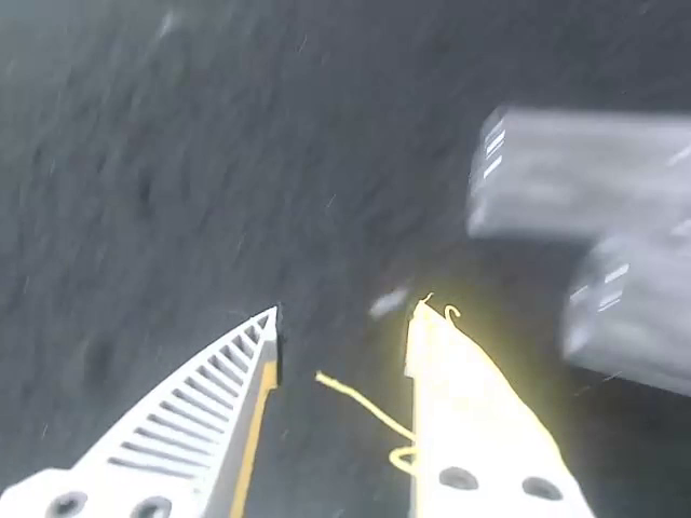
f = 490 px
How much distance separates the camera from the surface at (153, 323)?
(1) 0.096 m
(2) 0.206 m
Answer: 2
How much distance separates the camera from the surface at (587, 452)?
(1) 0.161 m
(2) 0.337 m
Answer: 1
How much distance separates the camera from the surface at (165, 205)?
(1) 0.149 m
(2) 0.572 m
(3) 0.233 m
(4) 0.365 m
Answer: 3
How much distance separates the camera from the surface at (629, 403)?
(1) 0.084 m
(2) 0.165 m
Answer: 2
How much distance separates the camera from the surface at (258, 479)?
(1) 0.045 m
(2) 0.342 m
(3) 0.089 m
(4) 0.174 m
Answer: 4
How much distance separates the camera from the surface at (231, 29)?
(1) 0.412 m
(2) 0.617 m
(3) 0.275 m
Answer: 3
